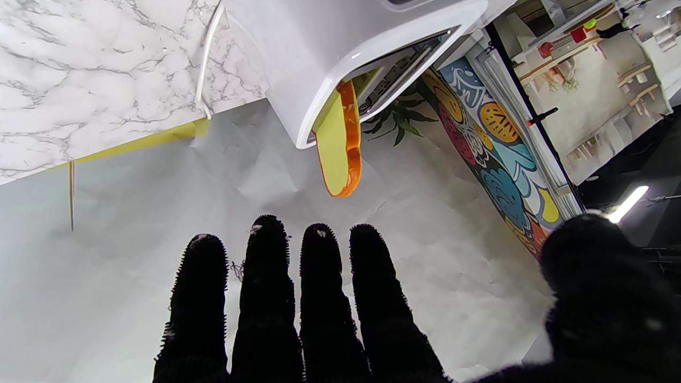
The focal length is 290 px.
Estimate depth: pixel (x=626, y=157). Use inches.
158.4 inches.
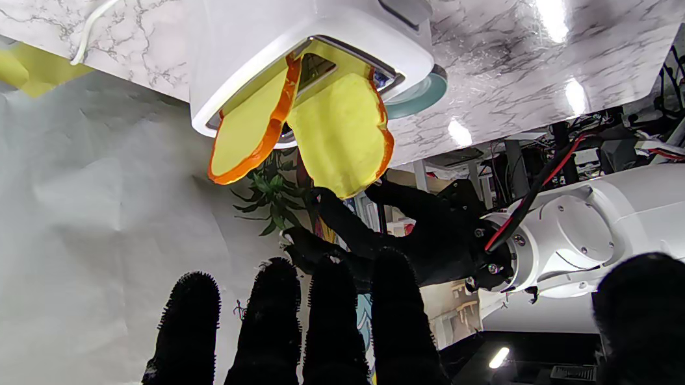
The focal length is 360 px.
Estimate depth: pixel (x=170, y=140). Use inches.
35.8 inches.
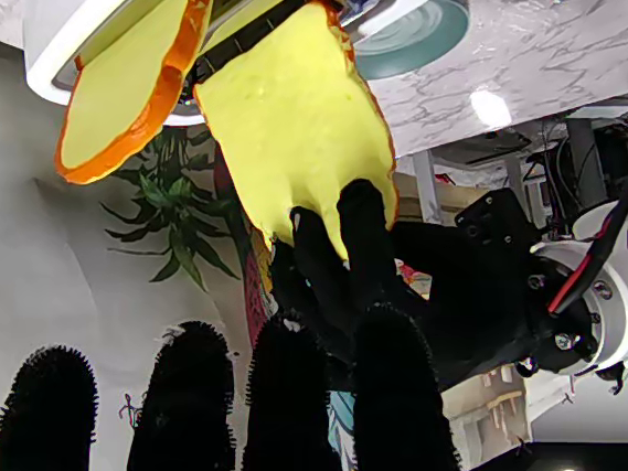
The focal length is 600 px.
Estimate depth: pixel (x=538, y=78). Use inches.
34.1 inches.
